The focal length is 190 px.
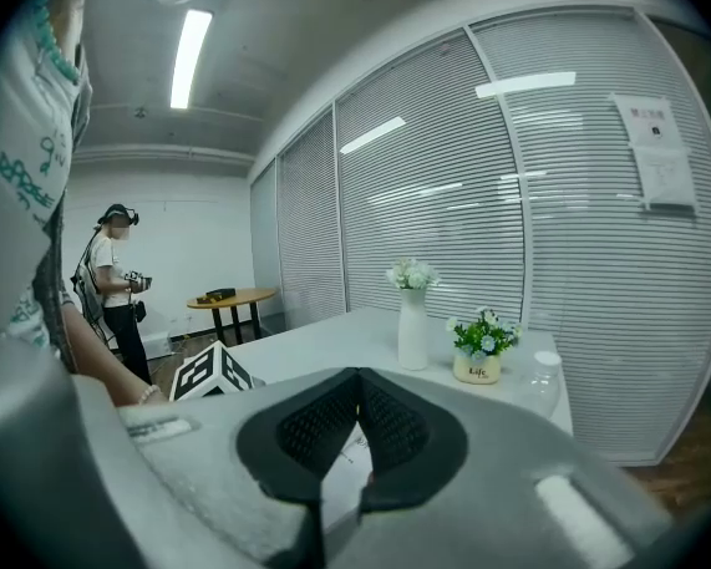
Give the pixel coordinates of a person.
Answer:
[116,284]

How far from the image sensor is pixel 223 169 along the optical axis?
254.5 centimetres

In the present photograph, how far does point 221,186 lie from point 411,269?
3582mm

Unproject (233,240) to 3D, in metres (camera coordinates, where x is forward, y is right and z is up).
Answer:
(2.776, -2.043, 0.707)

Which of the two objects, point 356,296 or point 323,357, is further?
point 356,296

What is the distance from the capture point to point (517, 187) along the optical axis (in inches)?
23.15

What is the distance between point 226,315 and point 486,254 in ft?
11.54

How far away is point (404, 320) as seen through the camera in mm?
521

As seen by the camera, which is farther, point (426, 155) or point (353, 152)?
point (353, 152)

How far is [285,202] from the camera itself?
1.92 m

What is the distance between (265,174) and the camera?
2274mm

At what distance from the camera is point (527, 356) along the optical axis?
0.46m

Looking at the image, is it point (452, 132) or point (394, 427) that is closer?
point (394, 427)

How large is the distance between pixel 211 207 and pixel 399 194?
3122 millimetres

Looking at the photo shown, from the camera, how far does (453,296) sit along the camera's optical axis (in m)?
0.87

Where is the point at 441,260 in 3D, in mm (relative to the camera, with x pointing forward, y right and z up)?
(893, 435, 117)

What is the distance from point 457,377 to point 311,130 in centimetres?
213.1

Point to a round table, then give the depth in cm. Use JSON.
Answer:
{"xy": [232, 303], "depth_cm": 161.6}

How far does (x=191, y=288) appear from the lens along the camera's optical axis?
2.41 m
